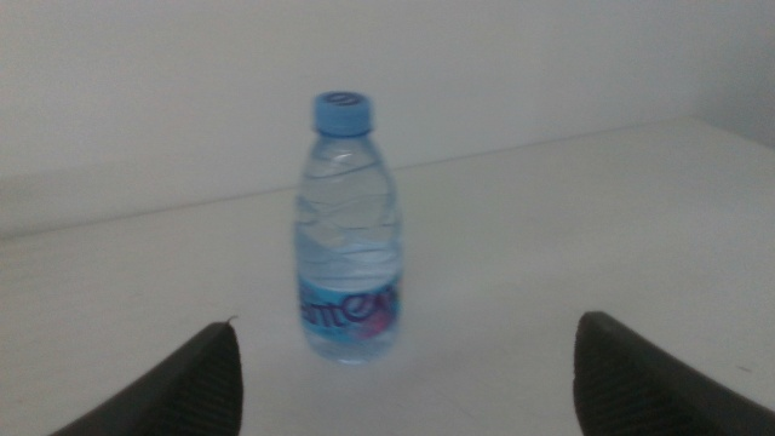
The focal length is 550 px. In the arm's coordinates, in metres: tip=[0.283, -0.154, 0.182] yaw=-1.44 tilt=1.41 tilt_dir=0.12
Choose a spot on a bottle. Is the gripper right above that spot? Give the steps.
Bottle: pixel (365, 319)
Where the gripper would land: below the picture
Gap right in the picture: about -0.009 m
Gap up in the picture: about 0.169 m
Picture right, in the arm's axes = (cos(yaw), sin(yaw)) = (cos(-1.44), sin(-1.44)) = (0.130, -0.991)
Picture up, in the arm's axes = (-sin(yaw), cos(yaw)) = (0.991, 0.130)
Move = gap right * picture right + gap up * picture up = -0.009 * (0.130, -0.991) + 0.169 * (0.991, 0.130) = (0.166, 0.031) m
Goal = tip + move = (0.283, -0.154) + (0.166, 0.031) = (0.449, -0.123) m
Distance to move = sqrt(0.166^2 + 0.031^2) = 0.169 m
Lined up (within 0.02 m)? 0.169 >= 0.02, so no
